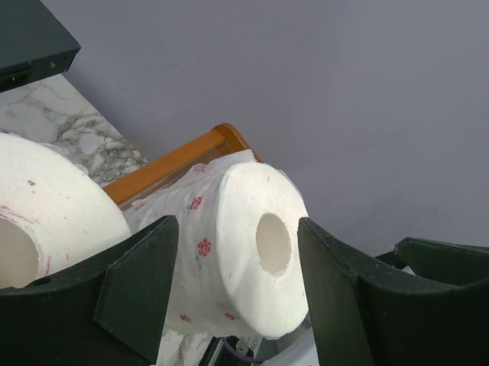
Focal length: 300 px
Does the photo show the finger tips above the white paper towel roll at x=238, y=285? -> Yep
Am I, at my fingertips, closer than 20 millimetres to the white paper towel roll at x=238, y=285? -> Nope
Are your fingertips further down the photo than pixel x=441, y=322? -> Nope
